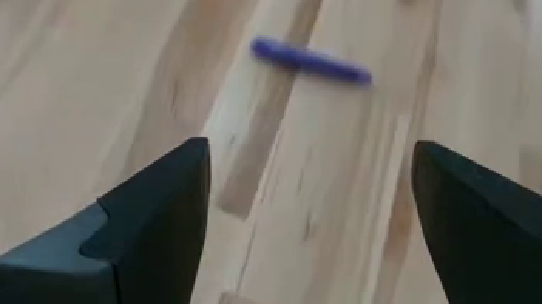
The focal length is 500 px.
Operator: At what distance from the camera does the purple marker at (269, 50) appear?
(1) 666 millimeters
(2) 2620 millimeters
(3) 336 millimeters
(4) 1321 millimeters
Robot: (3)
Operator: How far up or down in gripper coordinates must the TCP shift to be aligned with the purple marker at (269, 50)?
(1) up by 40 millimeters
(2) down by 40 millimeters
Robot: (2)
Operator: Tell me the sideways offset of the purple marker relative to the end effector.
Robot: Left by 15 millimeters.
